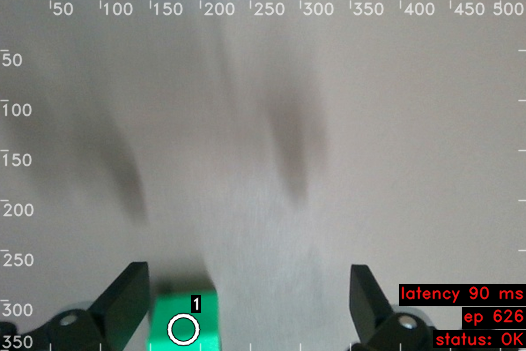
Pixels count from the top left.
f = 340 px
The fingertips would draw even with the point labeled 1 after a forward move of 7mm.
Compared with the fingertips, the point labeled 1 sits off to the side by 35mm left.
